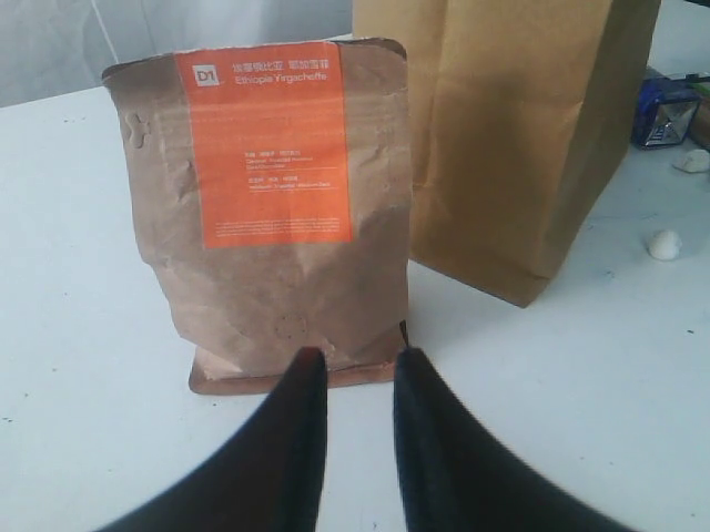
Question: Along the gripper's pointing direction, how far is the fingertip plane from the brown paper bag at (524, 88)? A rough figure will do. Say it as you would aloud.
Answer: sixteen centimetres

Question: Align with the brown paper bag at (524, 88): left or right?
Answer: right

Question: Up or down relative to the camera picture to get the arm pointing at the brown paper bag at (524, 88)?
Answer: up

